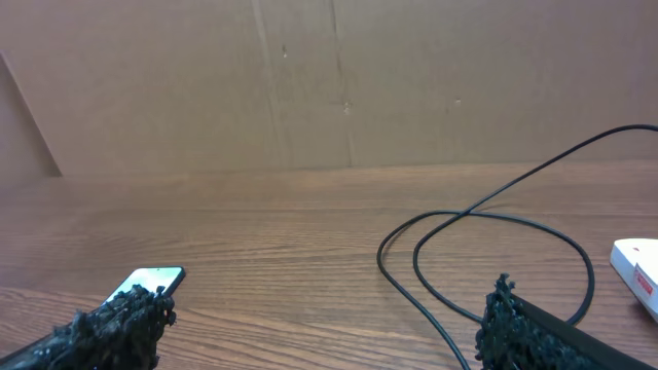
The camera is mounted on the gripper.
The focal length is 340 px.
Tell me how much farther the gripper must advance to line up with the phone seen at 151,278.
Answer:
Looks like 25.8 centimetres.
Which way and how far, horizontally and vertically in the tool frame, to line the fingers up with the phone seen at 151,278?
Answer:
It's 22.2 centimetres to the left and 21.1 centimetres down.
